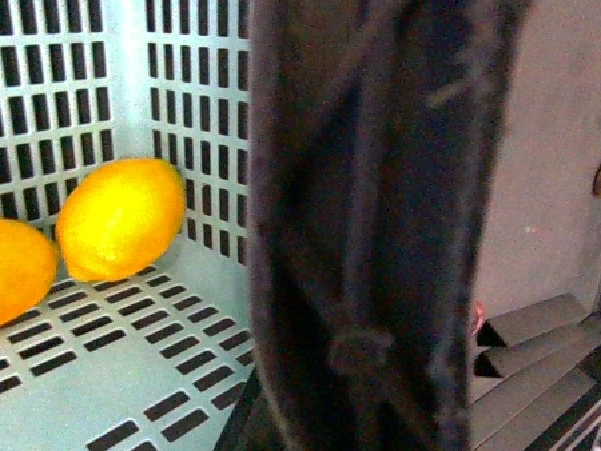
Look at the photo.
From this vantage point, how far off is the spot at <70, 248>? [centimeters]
28.4cm from the camera.
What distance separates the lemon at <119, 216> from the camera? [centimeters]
28.3cm or so.
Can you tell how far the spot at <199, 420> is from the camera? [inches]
It's roughly 9.2in from the lens.
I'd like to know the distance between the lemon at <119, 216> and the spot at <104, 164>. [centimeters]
They're about 4.6cm apart.
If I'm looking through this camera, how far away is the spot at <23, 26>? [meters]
That's 0.269m.
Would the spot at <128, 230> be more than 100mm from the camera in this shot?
Yes
